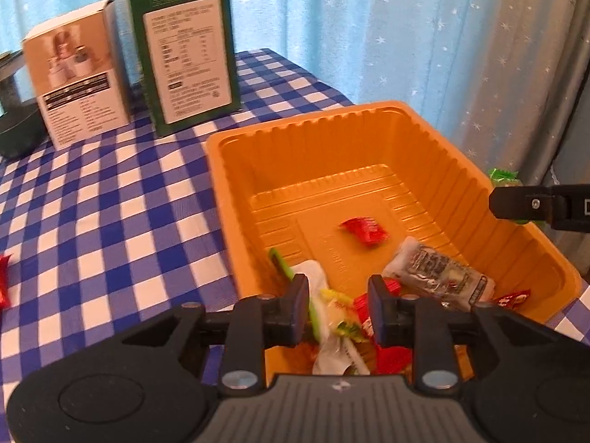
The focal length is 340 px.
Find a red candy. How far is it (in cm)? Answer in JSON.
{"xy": [365, 228], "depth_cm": 29.5}
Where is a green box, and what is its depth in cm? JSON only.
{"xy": [182, 19], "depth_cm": 33.1}
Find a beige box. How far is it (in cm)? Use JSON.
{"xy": [73, 56], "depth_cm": 32.8}
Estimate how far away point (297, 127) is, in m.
0.324
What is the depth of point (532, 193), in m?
0.150
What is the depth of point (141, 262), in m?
0.267
